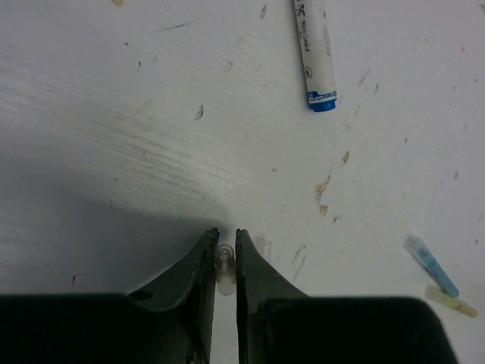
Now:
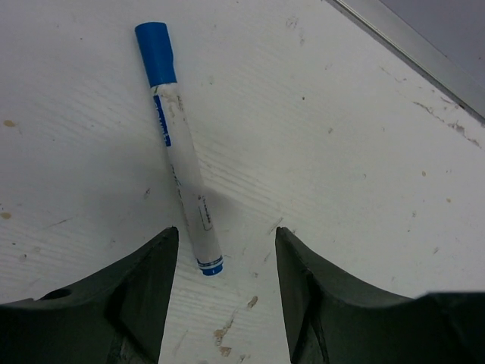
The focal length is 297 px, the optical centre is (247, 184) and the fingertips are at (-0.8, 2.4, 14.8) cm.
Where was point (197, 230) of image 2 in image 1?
[321, 53]
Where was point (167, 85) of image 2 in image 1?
out of view
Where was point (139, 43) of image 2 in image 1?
out of view
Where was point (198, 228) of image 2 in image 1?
[321, 51]
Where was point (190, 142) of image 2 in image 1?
out of view
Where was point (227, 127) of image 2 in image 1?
out of view
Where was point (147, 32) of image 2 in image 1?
out of view
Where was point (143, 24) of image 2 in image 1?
out of view
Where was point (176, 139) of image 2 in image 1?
out of view
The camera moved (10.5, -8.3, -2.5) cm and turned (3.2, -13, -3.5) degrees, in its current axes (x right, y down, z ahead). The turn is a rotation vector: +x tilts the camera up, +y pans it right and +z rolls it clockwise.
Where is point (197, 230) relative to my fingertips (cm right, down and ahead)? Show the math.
In image 1: (321, 53)
Lens distortion: small
Without the rotation = (321, 53) rotated by (-3.2, 13, 3.5) degrees = (404, 69)
Shift in x = 404 − 197 = 207 px
Pixels from centre = 404 − 247 = 157 px
Depth = (focal length × move right − pixels from centre × move ahead) / shift = (297 × 10.5 − 157 × (-2.5)) / 207 = (3118.5 − (-392.5)) / 207 = 3511 / 207 = 17.0 cm
Right of the camera = (x − centre x) × depth / focal length = (197 − 247) × 17.0 / 297 = -2.9 cm
Down from the camera = (y − centre y) × depth / focal length = (230 − 184) × 17.0 / 297 = 2.6 cm
From the fingertips = (right, down, depth) − fingertips = (-2.9, 2.6, 17.0) − (-0.8, 2.4, 14.8) = (-2.1, 0.2, 2.2) cm
Would the fingertips close on that exact spot? maybe
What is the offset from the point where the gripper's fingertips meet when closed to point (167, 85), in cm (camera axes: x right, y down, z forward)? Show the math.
In image 1: out of view, so can't triangulate
Depth ≈ 15.6 cm
Right of the camera = (x − centre x) × depth / focal length = (167 − 247) × 15.6 / 297 = -4.2 cm
Down from the camera = (y − centre y) × depth / focal length = (85 − 184) × 15.6 / 297 = -5.2 cm
From the fingertips = (right, down, depth) − fingertips = (-4.2, -5.2, 15.6) − (-0.8, 2.4, 14.8) = (-3.4, -7.6, 0.8) cm
Would the fingertips close on that exact spot? no
